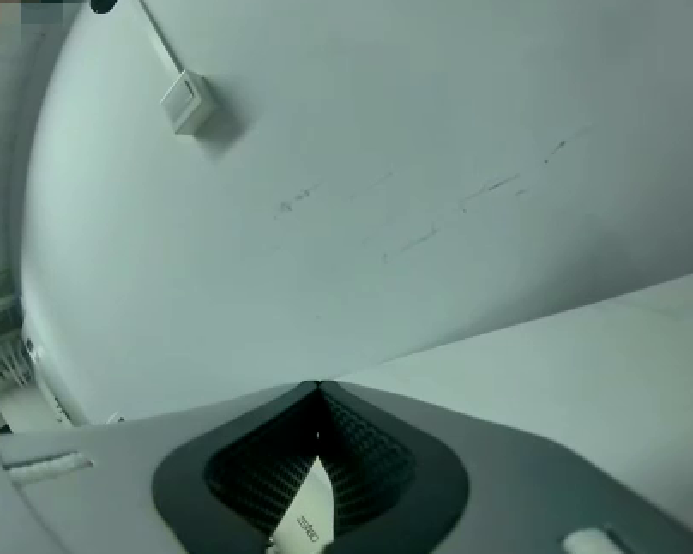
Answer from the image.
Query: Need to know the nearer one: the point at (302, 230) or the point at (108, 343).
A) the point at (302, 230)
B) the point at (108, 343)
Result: A
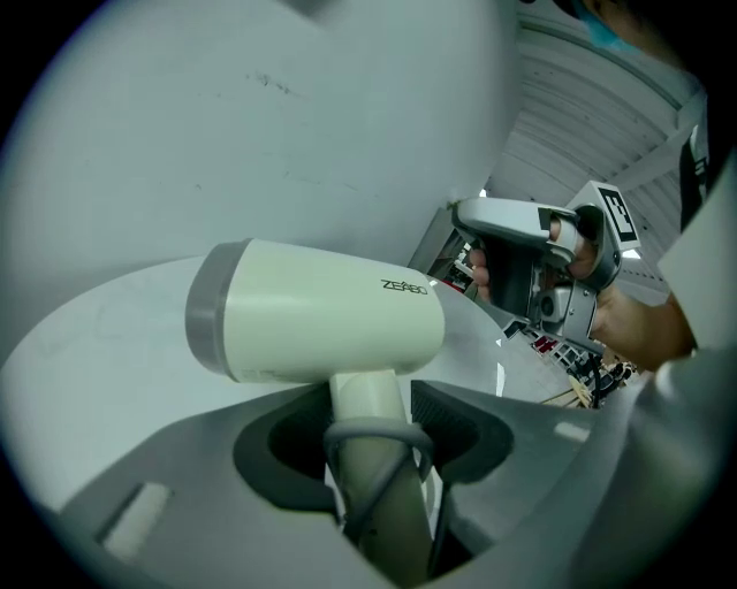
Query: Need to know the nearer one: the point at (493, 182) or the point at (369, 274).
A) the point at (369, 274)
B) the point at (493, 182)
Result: A
